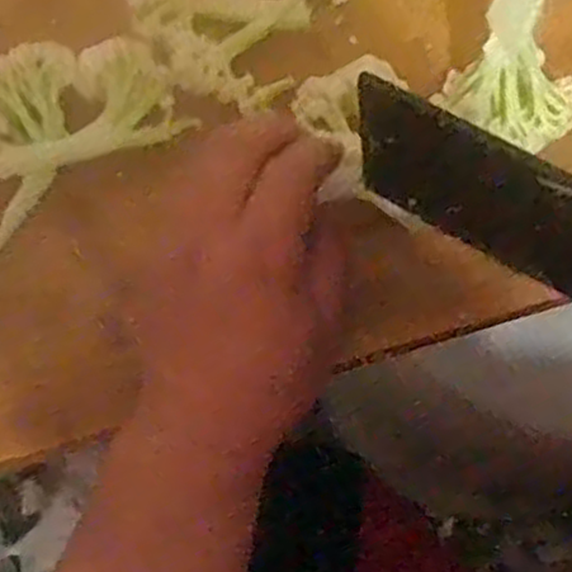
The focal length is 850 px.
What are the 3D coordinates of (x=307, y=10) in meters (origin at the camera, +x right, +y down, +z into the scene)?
(0.012, -0.143, 0.460)

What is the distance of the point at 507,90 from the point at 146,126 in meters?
0.18

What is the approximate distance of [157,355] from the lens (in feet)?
1.28

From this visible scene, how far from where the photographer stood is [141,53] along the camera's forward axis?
430mm

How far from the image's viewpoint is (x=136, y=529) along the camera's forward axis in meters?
0.35

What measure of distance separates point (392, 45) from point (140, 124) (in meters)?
0.14

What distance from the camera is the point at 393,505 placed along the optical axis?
397 mm

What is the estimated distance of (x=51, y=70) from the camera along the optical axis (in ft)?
1.37

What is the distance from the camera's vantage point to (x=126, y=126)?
427 mm

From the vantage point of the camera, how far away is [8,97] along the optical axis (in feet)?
1.35

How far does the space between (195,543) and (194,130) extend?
0.672 feet

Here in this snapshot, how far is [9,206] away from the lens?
41.6cm

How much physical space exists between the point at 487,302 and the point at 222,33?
197mm

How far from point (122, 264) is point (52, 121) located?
0.08 meters

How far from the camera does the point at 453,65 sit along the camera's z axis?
452mm

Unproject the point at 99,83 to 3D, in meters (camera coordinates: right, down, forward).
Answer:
(-0.089, -0.096, 0.420)

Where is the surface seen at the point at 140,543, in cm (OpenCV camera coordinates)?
(-6.1, 10.7, 34.9)
